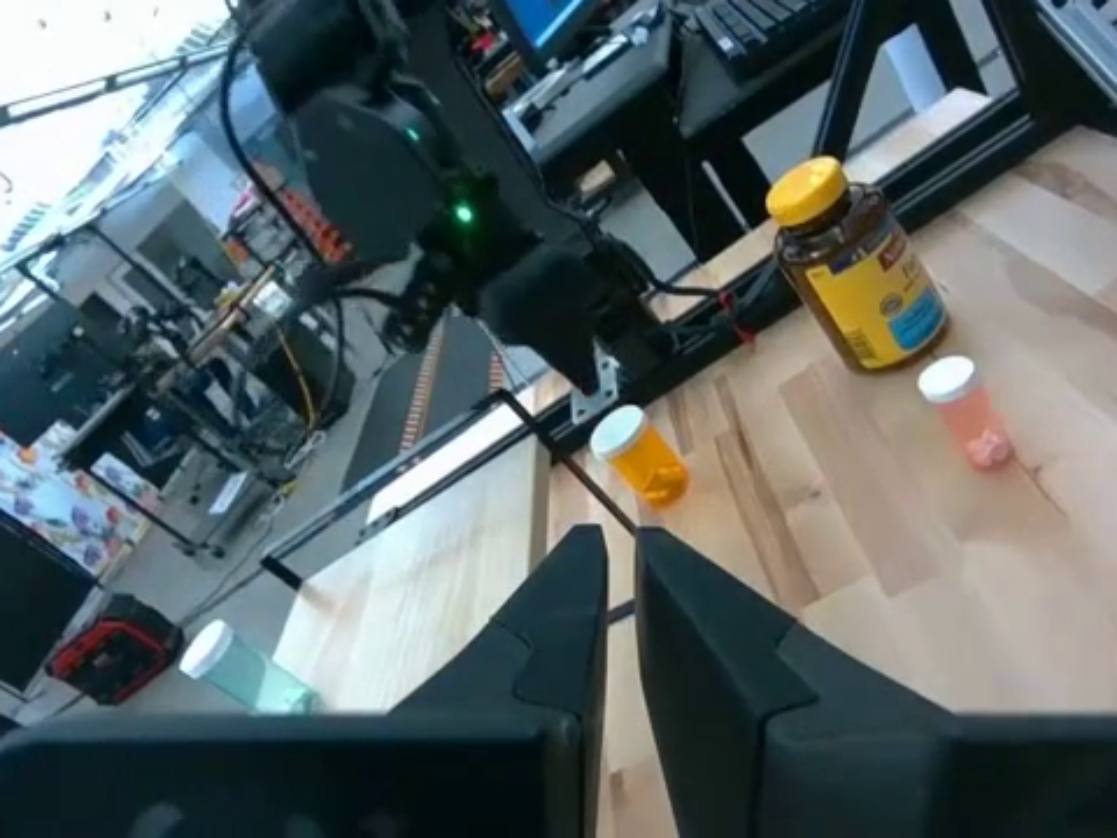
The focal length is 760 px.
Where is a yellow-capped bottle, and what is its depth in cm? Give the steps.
Location: (848, 257)
Edges: (798, 168), (904, 362)
Span in pixels = sqrt((904 - 798)**2 + (362 - 168)**2) = 221 px
Real span ~ 13.7 cm
Distance = focal length * real span / span in pixels = 760 * 13.7 / 221 = 47.1 cm
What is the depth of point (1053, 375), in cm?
39.9
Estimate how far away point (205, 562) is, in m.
4.02
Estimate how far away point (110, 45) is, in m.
4.28
